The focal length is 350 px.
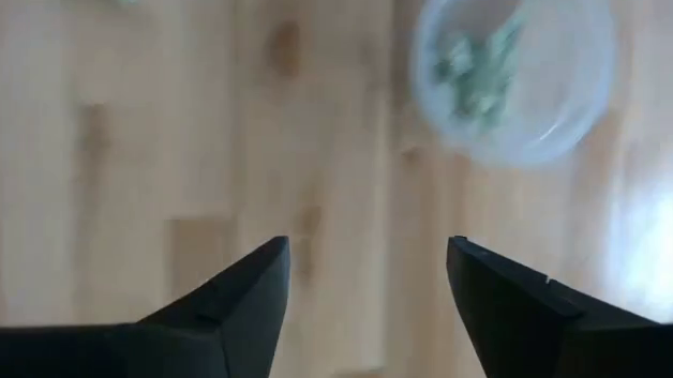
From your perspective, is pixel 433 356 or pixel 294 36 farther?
pixel 433 356

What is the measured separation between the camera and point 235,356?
0.064m

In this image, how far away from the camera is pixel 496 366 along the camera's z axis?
7.9 centimetres

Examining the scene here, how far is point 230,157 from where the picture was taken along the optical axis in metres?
0.203

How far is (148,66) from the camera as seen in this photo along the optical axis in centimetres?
19.4

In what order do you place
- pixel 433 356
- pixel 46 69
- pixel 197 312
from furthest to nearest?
pixel 433 356
pixel 46 69
pixel 197 312

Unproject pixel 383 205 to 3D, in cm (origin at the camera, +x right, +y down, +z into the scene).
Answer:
(2.9, 1.0, 21.7)

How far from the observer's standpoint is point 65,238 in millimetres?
192

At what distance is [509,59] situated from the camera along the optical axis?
224 millimetres

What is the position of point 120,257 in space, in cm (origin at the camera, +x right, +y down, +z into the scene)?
(-12.2, 3.9, 19.6)

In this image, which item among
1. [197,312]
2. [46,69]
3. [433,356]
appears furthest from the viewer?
[433,356]

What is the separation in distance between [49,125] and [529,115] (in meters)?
0.286

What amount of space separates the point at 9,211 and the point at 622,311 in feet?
0.855

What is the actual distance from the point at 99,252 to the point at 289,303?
112 millimetres

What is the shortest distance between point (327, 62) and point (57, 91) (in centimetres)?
14.9

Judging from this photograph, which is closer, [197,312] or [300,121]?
[197,312]

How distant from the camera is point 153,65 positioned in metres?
0.194

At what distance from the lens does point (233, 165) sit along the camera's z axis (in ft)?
0.666

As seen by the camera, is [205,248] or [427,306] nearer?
[205,248]

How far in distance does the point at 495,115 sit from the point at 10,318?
1.010 feet

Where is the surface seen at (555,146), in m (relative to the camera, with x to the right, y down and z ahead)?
(0.147, -0.029, 0.232)

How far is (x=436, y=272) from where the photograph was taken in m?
0.224

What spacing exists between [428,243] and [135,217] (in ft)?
0.575
